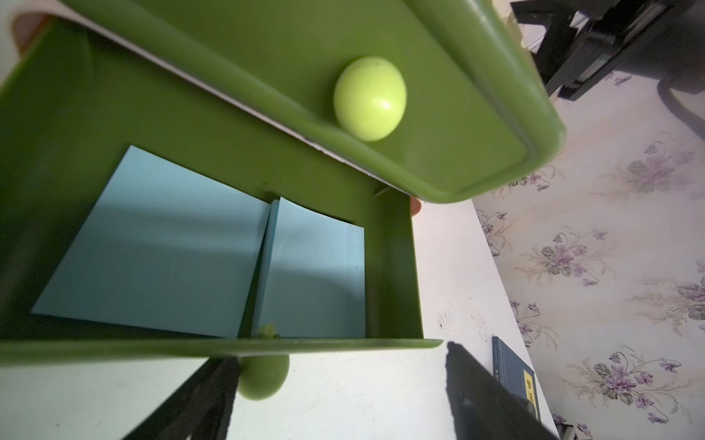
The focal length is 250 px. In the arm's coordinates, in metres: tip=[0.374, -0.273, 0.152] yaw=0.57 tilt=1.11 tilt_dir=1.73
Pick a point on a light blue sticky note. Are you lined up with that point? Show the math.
Light blue sticky note: pixel (158, 263)
Spot straight below the gripper: (235, 358)
Gap right in the image ≈ -0.068 m
Gap up in the image ≈ 0.046 m
Image right, in the arm's axes = (cos(yaw), sin(yaw)) = (cos(0.57), sin(0.57)) = (0.842, 0.540)
Image up, in the arm's axes = (-sin(yaw), cos(yaw)) = (-0.540, 0.842)
Move = gap right · image right + gap up · image up = -0.068 · (0.842, 0.540) + 0.046 · (-0.540, 0.842) = (-0.082, 0.002) m
Goal = tip + move = (0.374, -0.273) + (-0.082, 0.002) = (0.292, -0.271) m
Length of the move = √((-0.082)² + 0.002²) = 0.082 m
Lined up (within 0.02 m)? 0.082 ≥ 0.02, so no
